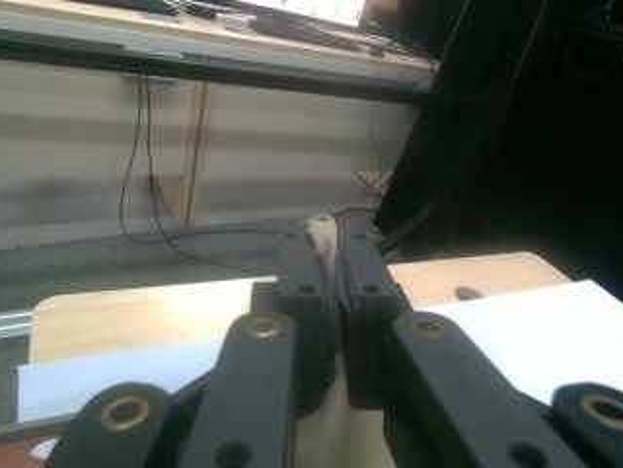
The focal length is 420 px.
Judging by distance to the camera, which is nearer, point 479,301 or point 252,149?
point 479,301

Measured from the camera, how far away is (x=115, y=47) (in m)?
1.118

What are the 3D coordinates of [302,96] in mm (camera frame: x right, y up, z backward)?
(-34, 504, -1545)

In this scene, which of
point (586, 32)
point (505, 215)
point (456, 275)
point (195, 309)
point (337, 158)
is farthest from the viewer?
point (337, 158)

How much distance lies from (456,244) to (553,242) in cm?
34.1

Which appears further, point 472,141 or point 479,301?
point 472,141

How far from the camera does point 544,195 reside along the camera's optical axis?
1458 mm

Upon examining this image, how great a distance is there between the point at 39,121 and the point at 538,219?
1.580 m

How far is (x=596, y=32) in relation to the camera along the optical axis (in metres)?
1.316

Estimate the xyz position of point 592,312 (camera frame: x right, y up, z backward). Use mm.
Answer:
(404, -114, -637)

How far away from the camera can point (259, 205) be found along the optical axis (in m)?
1.890

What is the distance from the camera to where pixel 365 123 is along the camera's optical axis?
1.749 meters

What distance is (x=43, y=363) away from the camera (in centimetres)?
32.2

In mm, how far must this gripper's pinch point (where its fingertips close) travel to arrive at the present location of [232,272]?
1412

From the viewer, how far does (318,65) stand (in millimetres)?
1492

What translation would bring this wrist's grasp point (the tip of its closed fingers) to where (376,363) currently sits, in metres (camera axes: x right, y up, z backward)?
(0.011, -0.019, 0.030)

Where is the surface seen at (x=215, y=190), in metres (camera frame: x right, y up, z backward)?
(-0.436, 0.198, -1.876)

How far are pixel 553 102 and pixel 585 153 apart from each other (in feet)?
0.690

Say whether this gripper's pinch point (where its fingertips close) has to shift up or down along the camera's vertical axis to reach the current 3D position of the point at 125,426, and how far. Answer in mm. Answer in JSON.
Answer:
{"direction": "down", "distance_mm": 18}

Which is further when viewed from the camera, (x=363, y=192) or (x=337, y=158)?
(x=363, y=192)

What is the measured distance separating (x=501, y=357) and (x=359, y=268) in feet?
1.556

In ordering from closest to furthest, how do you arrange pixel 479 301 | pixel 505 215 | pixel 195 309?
pixel 195 309 < pixel 479 301 < pixel 505 215

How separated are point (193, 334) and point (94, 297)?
110 millimetres

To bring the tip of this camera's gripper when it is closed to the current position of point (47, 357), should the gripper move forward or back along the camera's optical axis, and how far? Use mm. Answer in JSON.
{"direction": "forward", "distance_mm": 237}

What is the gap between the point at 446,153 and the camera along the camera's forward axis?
1591 millimetres

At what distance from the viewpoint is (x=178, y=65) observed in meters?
0.893

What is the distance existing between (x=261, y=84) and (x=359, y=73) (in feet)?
2.237
